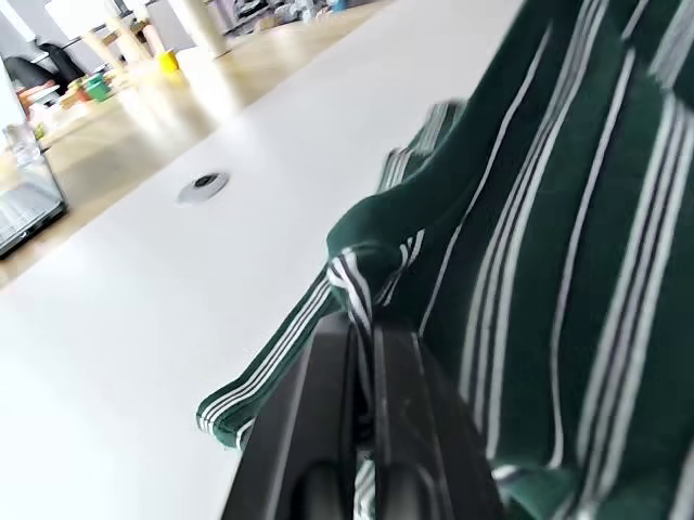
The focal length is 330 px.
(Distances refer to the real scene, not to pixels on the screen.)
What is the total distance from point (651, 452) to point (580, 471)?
19 millimetres

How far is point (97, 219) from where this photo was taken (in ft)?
1.174

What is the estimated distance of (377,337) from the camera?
74 mm

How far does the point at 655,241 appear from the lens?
118 millimetres

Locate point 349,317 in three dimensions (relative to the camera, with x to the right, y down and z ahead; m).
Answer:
(-0.001, 0.009, 0.082)

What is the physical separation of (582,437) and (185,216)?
1.057 ft

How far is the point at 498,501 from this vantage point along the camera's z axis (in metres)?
0.051

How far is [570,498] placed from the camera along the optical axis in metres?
0.086

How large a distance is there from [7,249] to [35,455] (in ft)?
1.135

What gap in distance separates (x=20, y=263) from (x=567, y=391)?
0.498 metres

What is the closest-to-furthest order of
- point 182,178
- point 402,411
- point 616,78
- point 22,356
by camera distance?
point 402,411, point 616,78, point 22,356, point 182,178

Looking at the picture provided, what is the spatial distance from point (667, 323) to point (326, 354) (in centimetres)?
11.3

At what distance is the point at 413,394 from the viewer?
0.062m

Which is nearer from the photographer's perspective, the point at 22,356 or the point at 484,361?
the point at 484,361

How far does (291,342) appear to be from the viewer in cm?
16.1

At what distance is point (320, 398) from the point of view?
0.063 metres

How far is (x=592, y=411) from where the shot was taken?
3.78 inches

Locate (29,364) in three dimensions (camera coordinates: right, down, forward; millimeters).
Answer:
(-234, 58, 232)

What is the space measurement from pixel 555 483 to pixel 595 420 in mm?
22

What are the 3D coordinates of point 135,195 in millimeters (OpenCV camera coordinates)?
(-248, -99, 369)

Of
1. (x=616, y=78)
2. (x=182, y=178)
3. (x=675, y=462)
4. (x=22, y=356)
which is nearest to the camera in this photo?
(x=675, y=462)

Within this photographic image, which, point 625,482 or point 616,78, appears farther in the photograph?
point 616,78

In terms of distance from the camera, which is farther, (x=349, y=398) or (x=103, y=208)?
(x=103, y=208)
